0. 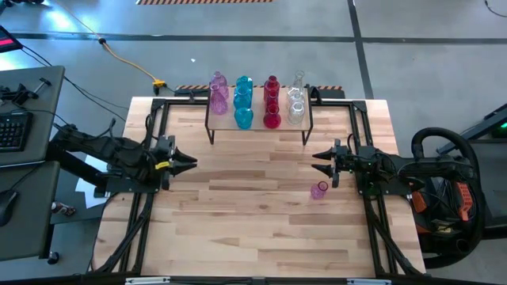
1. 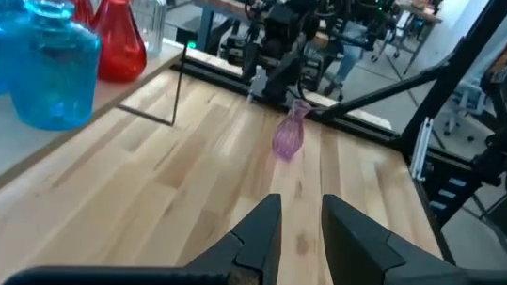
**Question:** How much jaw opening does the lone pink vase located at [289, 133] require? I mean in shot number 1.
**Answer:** 4.8 centimeters

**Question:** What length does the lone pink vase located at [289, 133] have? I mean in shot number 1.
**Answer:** 12.1 centimeters

